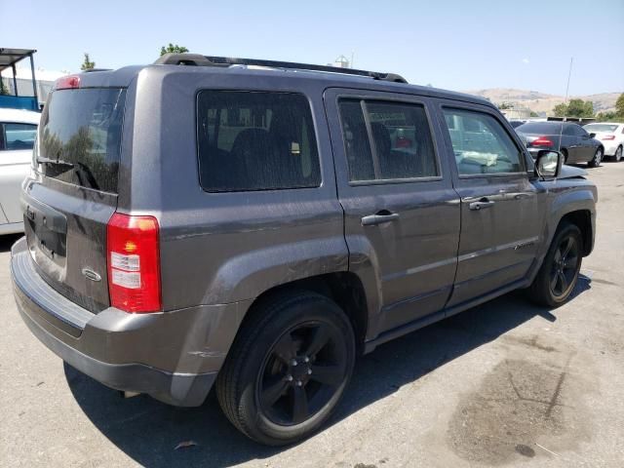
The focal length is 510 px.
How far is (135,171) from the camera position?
211 cm

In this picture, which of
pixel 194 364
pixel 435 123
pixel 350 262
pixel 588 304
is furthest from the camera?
pixel 588 304

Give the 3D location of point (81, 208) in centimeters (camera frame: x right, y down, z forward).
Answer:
(-106, -12, 233)

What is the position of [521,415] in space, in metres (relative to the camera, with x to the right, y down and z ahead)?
(1.27, 1.11, 3.09)

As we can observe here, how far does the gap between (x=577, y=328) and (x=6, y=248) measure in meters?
6.35

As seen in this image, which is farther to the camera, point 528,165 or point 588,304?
point 588,304

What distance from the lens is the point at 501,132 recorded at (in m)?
4.00

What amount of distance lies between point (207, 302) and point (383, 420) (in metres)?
1.42

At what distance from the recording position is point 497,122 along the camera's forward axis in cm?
398

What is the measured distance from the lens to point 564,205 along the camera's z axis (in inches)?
174

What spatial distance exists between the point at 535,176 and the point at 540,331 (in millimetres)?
1329

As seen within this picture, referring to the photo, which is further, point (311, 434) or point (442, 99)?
point (442, 99)

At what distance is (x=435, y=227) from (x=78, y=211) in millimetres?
2051

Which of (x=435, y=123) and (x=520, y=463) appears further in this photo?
(x=435, y=123)

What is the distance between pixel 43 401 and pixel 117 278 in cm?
144

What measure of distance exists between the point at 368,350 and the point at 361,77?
1.64 metres

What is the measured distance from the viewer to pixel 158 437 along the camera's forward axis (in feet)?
9.07

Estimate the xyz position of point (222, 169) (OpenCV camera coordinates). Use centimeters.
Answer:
(-41, -29, 231)

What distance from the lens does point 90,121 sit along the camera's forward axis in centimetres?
247

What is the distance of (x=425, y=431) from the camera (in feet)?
9.49

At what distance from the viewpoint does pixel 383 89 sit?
3.07 m

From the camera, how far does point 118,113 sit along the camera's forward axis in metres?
2.25

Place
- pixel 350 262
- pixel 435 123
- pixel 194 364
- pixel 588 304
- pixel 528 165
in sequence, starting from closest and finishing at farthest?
pixel 194 364 → pixel 350 262 → pixel 435 123 → pixel 528 165 → pixel 588 304
